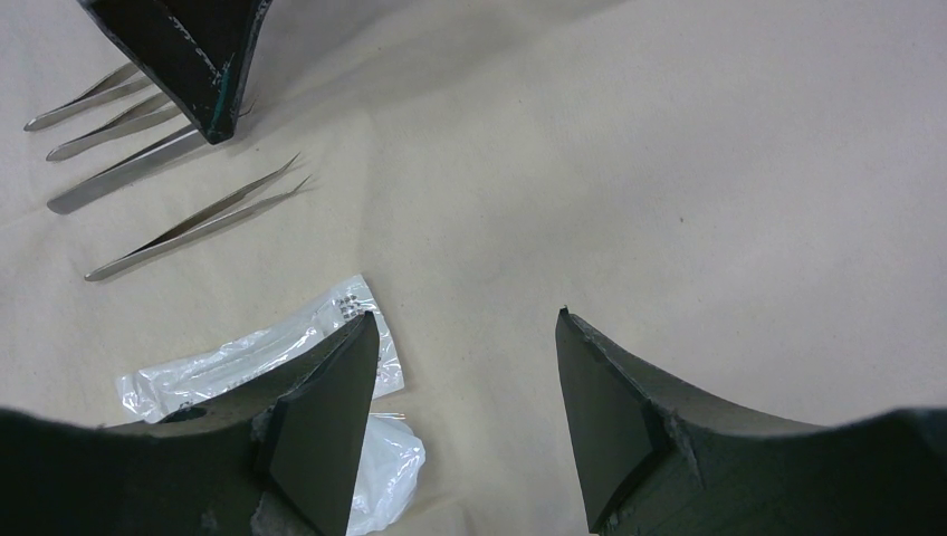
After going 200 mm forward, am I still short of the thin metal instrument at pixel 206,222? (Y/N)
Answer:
N
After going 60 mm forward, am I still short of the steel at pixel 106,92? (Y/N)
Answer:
Y
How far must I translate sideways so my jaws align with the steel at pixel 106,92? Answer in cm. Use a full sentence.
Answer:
The TCP must translate sideways to align with the steel at pixel 106,92, by 19.1 cm left.
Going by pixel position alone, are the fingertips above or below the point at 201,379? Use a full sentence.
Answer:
The fingertips appear above the point at 201,379 in the picture.
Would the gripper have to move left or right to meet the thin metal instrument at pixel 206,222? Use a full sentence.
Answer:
The thin metal instrument at pixel 206,222 lies to the gripper's left.
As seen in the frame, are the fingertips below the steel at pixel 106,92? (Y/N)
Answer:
Y.
